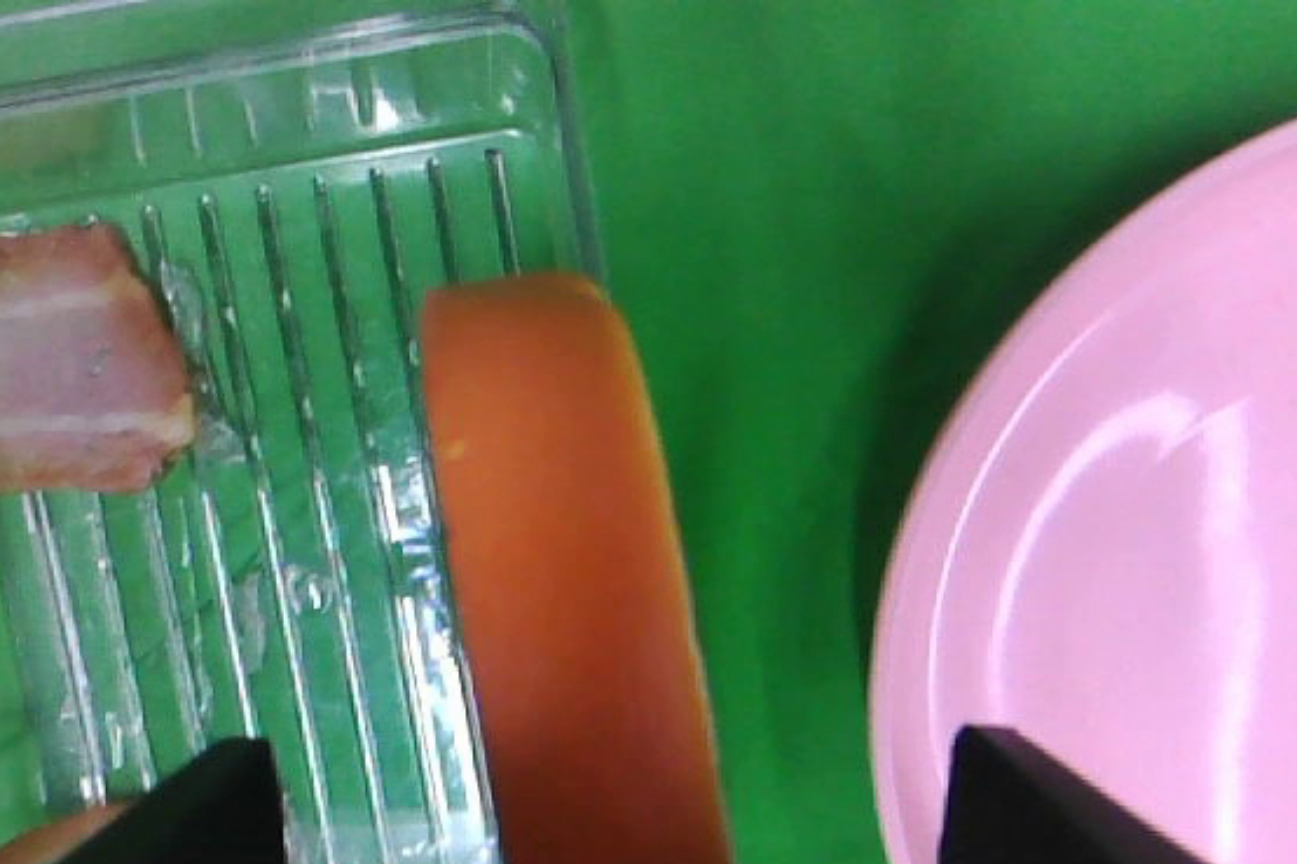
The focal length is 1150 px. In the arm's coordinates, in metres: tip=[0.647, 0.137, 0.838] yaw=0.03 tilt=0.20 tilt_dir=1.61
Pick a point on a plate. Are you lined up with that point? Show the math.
Plate: pixel (1124, 579)
Spot straight below the gripper: (607, 814)
Gap right in the image: about 0.099 m
Gap up in the image: about 0.005 m
Image right, in the arm's axes = (cos(yaw), sin(yaw)) = (cos(0.03), sin(0.03)) = (1.000, 0.030)
Image up, in the arm's axes = (-sin(yaw), cos(yaw)) = (-0.030, 1.000)
Move = gap right * image right + gap up * image up = 0.099 * (1.000, 0.030) + 0.005 * (-0.030, 1.000) = (0.099, 0.008) m
New position = tip + move = (0.647, 0.137) + (0.099, 0.008) = (0.746, 0.145) m
Length of the move = sqrt(0.099^2 + 0.008^2) = 0.099 m
Lined up (within 0.02 m)? 0.099 >= 0.02, so no
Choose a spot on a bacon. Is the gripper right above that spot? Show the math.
Bacon: pixel (22, 352)
Spot straight below the gripper: (607, 814)
Gap right in the image: about -0.109 m
Gap up in the image: about 0.042 m
Image right, in the arm's axes = (cos(yaw), sin(yaw)) = (cos(0.03), sin(0.03)) = (1.000, 0.030)
Image up, in the arm's axes = (-sin(yaw), cos(yaw)) = (-0.030, 1.000)
Move = gap right * image right + gap up * image up = -0.109 * (1.000, 0.030) + 0.042 * (-0.030, 1.000) = (-0.110, 0.039) m
New position = tip + move = (0.647, 0.137) + (-0.110, 0.039) = (0.537, 0.176) m
Length of the move = sqrt((-0.110)^2 + 0.039^2) = 0.117 m
Lined up (within 0.02 m)? 0.117 >= 0.02, so no
